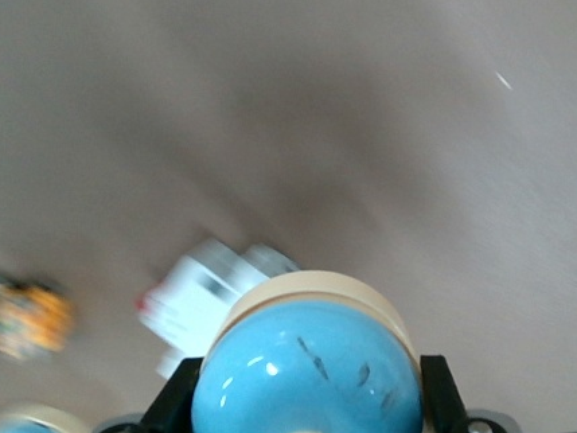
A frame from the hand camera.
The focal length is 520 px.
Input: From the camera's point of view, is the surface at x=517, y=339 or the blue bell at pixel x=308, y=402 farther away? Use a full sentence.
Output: Depth comparison of the blue bell at pixel x=308, y=402 and the surface at x=517, y=339: the farther is the surface at x=517, y=339.
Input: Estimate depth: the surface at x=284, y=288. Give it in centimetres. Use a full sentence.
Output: The distance between the lens and the surface at x=284, y=288 is 14 cm.
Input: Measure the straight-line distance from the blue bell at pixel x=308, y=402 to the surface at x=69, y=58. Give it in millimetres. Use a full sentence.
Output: Measured in 3D, the distance from the blue bell at pixel x=308, y=402 to the surface at x=69, y=58 is 244 mm.
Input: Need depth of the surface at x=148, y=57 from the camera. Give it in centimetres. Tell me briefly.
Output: The depth of the surface at x=148, y=57 is 28 cm.
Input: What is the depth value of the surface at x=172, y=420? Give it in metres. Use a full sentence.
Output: Looking through the camera, the surface at x=172, y=420 is about 0.13 m away.
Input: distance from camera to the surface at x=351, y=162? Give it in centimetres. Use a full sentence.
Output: The range from the camera to the surface at x=351, y=162 is 26 cm.
